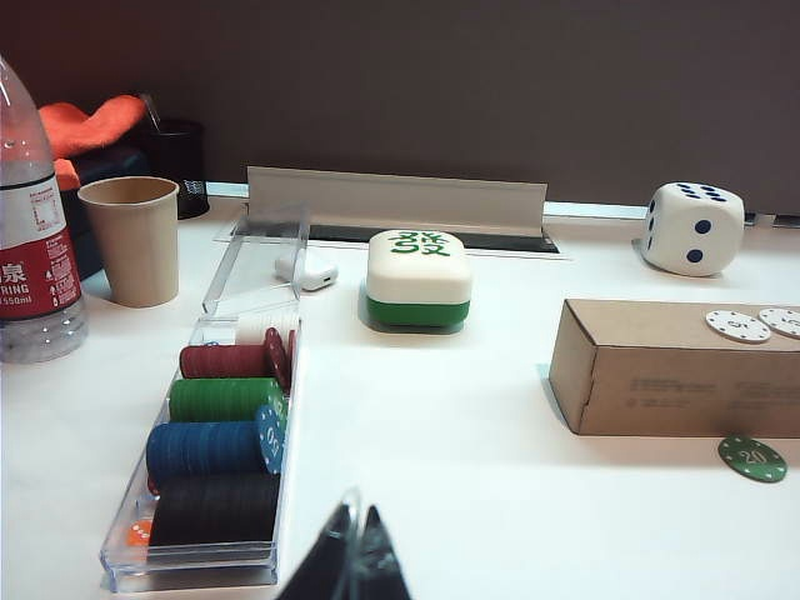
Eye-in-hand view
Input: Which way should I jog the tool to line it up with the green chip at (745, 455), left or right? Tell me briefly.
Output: From what I can see, right.
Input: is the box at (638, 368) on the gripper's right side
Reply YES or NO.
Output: YES
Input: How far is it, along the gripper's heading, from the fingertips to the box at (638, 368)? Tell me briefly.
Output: Close to 22.0 centimeters.
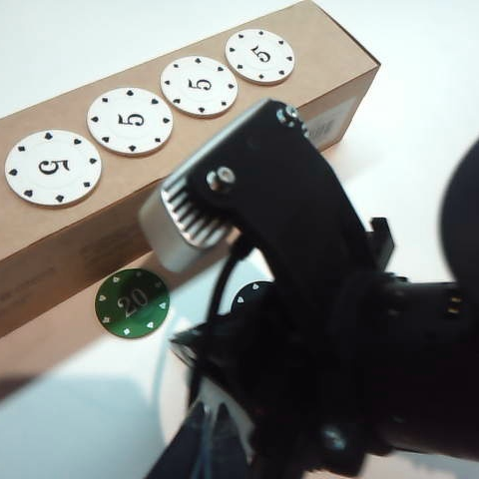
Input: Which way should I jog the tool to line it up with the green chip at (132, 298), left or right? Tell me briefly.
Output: From what I can see, left.
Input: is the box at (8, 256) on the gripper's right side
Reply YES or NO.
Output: NO
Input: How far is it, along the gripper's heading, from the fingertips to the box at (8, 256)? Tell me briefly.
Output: Close to 8.7 centimeters.
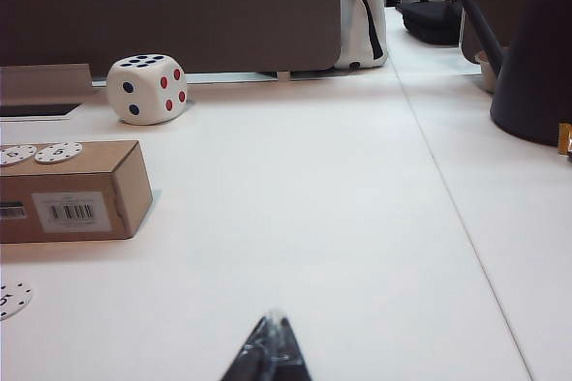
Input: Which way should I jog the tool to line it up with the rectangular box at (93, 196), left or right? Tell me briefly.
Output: From what I can see, left.
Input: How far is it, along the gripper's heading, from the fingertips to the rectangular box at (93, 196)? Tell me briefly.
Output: Close to 22.9 centimeters.
